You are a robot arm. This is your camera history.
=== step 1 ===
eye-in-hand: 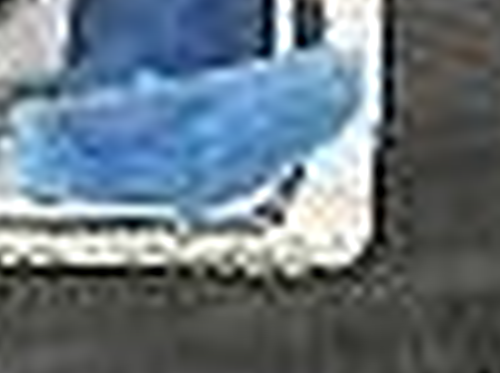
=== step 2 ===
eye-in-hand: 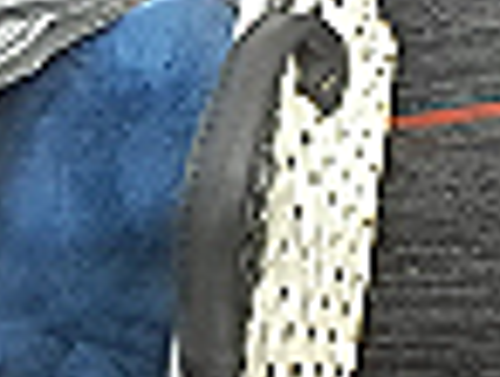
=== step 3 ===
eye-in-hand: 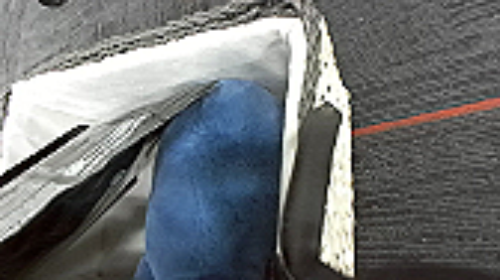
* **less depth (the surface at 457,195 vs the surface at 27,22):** The surface at 457,195.
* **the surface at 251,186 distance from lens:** 199 mm.
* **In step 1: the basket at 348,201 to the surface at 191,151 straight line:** 181 mm.
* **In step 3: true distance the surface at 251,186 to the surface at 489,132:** 226 mm.
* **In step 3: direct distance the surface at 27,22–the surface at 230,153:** 925 mm.
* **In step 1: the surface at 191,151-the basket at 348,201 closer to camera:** The surface at 191,151.
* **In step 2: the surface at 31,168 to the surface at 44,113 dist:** 23 mm.
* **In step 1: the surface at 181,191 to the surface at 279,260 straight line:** 189 mm.
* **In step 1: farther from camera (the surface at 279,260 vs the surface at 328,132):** The surface at 279,260.
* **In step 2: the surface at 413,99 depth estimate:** 338 mm.
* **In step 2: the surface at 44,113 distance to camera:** 242 mm.
